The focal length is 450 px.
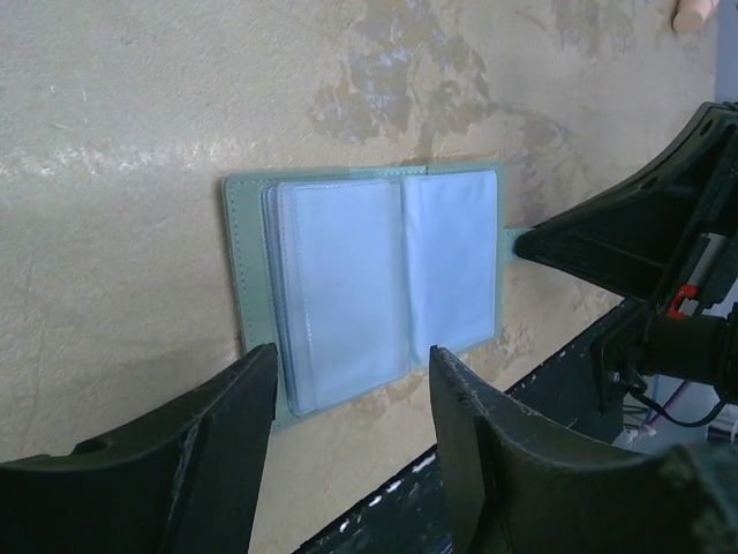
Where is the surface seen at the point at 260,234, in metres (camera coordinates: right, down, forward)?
(-0.044, -0.017, 0.169)

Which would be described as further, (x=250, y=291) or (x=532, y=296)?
(x=532, y=296)

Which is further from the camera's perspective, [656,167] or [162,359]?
[656,167]

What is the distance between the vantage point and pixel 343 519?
8.58 inches

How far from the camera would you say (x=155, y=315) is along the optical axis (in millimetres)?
154

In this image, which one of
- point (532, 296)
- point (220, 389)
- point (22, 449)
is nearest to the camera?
point (220, 389)

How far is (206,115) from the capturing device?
0.520 feet

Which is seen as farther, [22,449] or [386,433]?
[386,433]

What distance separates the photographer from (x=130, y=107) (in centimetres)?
14.3

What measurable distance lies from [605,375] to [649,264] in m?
0.174

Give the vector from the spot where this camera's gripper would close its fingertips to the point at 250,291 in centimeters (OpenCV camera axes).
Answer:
(-3.9, -2.0, 2.2)

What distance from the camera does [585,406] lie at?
0.375m

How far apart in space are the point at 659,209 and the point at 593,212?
3.1 centimetres

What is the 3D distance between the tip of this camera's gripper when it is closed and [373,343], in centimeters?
5.6

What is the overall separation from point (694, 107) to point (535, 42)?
347 mm

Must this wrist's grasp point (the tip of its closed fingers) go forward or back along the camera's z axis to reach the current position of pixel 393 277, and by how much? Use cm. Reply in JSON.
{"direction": "forward", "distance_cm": 6.1}

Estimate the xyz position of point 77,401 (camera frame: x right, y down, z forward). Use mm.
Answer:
(-95, 38, 141)

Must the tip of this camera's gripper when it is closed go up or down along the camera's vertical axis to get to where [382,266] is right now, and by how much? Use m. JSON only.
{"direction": "up", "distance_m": 0.031}

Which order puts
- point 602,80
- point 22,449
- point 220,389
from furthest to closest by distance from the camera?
1. point 602,80
2. point 22,449
3. point 220,389

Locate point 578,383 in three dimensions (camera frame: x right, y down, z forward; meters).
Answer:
(0.165, 0.084, 0.366)

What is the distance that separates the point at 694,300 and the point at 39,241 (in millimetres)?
278

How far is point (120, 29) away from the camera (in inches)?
5.46

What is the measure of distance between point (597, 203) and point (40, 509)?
0.865 feet

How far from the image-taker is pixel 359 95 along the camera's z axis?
0.658 ft

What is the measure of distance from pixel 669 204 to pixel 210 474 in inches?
9.45

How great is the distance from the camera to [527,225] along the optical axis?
301 millimetres

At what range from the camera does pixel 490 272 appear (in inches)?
9.95
